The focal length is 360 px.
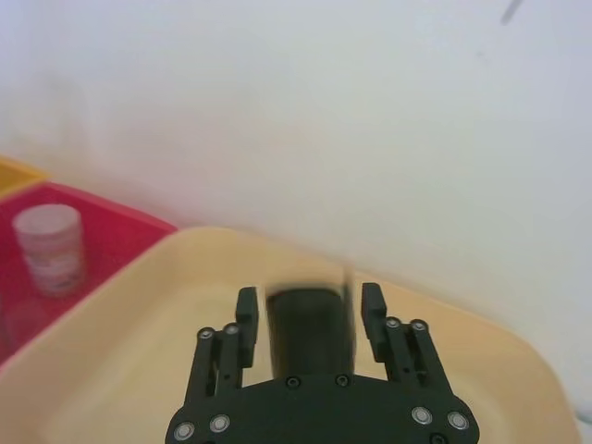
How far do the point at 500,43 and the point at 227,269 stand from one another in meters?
0.308

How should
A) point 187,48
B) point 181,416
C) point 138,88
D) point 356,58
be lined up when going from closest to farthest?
1. point 181,416
2. point 356,58
3. point 187,48
4. point 138,88

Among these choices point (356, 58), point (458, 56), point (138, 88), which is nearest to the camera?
point (458, 56)

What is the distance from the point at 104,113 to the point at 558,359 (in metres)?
0.534

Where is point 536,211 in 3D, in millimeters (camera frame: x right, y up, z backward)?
(195, 9, -295)

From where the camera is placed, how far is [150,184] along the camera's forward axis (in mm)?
429

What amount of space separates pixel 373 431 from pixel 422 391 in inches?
0.84

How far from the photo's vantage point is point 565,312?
1.050 feet

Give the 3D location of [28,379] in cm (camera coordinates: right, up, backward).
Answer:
(-17.1, -10.0, -22.9)

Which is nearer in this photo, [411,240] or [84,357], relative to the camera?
[84,357]

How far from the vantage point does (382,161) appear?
0.324 metres

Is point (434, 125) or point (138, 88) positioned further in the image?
point (138, 88)

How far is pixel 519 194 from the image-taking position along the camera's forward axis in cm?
29.5

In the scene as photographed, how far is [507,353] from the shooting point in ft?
1.037

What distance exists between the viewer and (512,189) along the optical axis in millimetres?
295

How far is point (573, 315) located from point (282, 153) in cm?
30.2

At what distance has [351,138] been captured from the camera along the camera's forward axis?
1.062 feet

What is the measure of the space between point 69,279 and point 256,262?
0.582 ft

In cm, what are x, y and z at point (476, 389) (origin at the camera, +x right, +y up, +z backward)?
(16.3, -15.3, -32.9)

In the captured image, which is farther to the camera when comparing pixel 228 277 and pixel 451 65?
pixel 228 277

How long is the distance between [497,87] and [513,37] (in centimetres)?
3.3

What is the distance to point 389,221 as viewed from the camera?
0.347m

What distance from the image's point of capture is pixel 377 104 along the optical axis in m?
0.303
